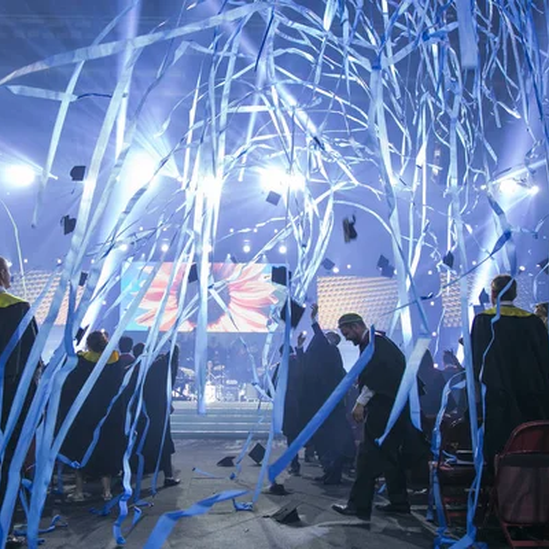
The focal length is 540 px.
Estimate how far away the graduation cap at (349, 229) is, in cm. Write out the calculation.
Opposite edges: (348, 216), (351, 242)
True size ≈ 14.4 cm
Apparent size = √((351 - 348)² + (242 - 216)²) = 26 px
Depth = focal length × true size / apparent size = 540 × 14.4 / 26 = 299.1 cm
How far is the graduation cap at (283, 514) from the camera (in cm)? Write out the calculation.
Opposite edges: (270, 515), (299, 515)
True size ≈ 21.8 cm
Apparent size = 299 - 270 = 29 px
Depth = focal length × true size / apparent size = 540 × 21.8 / 29 = 405.9 cm
